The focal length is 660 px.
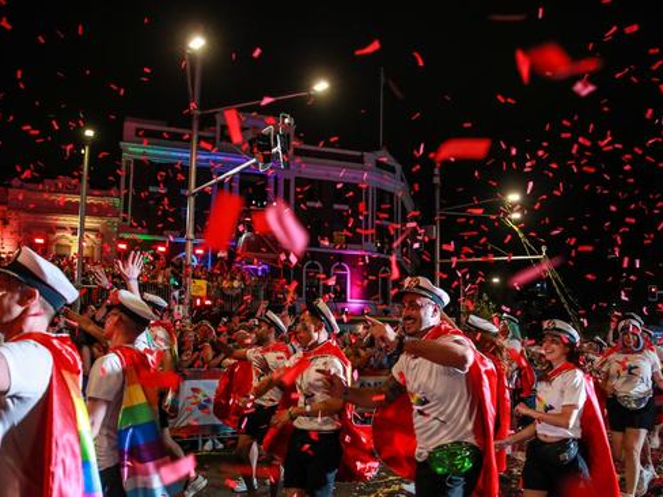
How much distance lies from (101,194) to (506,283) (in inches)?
1508

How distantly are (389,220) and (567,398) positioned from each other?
1555 inches

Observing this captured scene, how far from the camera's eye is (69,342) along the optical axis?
304 cm

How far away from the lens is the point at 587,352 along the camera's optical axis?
52.9 ft

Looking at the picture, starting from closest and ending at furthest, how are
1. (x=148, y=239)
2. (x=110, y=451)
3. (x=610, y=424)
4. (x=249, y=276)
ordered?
(x=110, y=451), (x=610, y=424), (x=249, y=276), (x=148, y=239)

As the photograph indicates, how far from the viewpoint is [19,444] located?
2.78 metres

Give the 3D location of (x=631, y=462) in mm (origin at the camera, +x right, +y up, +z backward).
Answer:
(3830, -2736, -8305)

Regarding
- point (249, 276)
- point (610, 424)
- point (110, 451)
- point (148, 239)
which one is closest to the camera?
point (110, 451)

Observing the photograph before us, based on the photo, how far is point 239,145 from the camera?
37880 millimetres

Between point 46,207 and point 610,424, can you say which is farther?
point 46,207

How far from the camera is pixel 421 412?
485 centimetres

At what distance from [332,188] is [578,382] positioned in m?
36.4

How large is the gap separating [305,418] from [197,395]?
5.78 metres

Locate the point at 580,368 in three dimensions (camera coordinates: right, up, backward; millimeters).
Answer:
(2311, -1114, -6031)

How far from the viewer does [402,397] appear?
5.57 metres

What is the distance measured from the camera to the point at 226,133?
38.4 m

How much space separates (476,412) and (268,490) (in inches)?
183

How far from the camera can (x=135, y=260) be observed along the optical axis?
21.9 feet

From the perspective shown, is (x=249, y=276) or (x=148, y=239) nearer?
(x=249, y=276)

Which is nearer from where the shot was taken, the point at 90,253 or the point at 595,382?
the point at 595,382

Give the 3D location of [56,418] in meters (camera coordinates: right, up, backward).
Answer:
(-1.17, -0.73, -2.83)

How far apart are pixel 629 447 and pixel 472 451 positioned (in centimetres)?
496

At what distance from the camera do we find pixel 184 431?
438 inches
